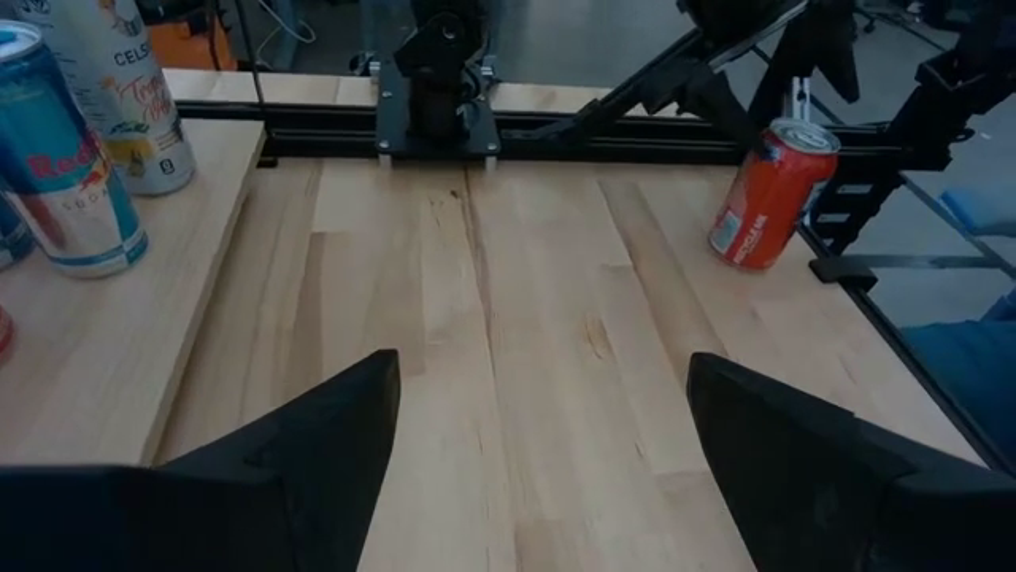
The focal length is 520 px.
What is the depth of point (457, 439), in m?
0.322
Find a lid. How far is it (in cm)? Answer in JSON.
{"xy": [802, 135], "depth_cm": 39.9}
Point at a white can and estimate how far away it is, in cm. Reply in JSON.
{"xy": [92, 29], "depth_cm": 30.4}
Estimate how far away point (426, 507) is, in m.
0.291
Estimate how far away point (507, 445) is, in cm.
32.3
